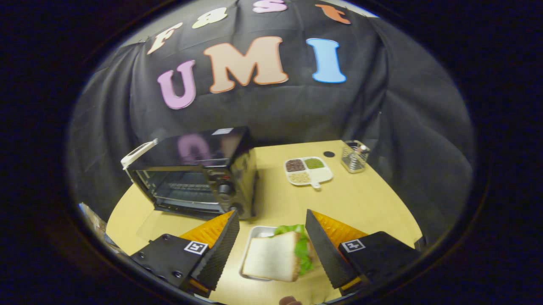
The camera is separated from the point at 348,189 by 367mm.
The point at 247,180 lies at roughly 301mm from the camera.
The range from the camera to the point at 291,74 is 520mm.
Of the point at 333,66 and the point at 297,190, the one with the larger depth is the point at 333,66.
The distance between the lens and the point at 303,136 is 703mm.
